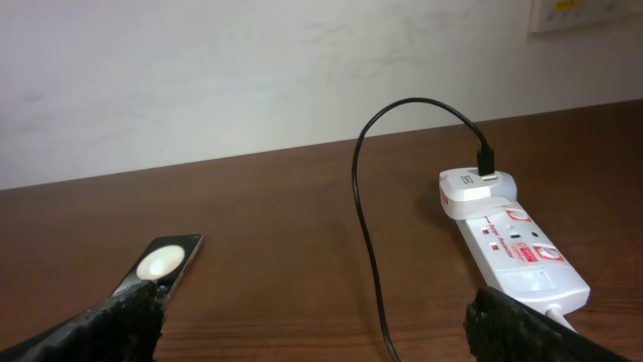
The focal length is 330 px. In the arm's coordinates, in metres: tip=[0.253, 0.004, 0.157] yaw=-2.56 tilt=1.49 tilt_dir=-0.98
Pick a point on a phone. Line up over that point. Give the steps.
Phone: pixel (159, 266)
Going straight down, the gripper lands: below the image
Error right in the image ≈ -0.218 m
Error up in the image ≈ 0.215 m
Image right, in the arm's axes = (cos(yaw), sin(yaw)) = (cos(-2.56), sin(-2.56)) = (-0.836, -0.549)
Image up, in the arm's axes = (-sin(yaw), cos(yaw)) = (0.549, -0.836)
Move = error right × image right + error up × image up = -0.218 × (-0.836, -0.549) + 0.215 × (0.549, -0.836) = (0.300, -0.060) m
New position = tip + move = (0.253, 0.004) + (0.300, -0.060) = (0.553, -0.056) m
Distance to move = √(0.300² + (-0.060)²) = 0.306 m
Lined up before the move (within 0.02 m)? 0.306 ≥ 0.02, so no
